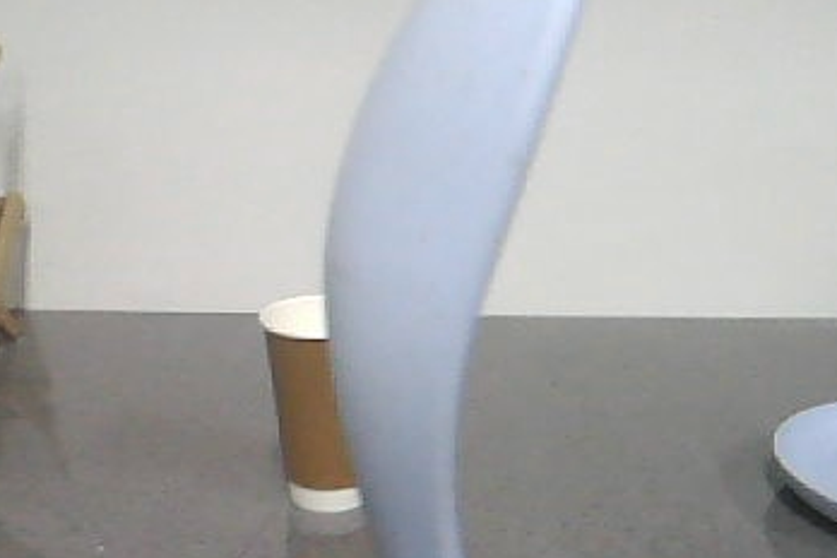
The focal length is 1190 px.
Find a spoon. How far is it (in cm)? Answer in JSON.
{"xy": [422, 398], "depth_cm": 9.6}
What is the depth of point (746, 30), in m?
1.11
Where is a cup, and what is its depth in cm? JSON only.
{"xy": [306, 398], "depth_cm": 76.5}
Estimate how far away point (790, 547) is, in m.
0.77
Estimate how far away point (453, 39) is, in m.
0.10
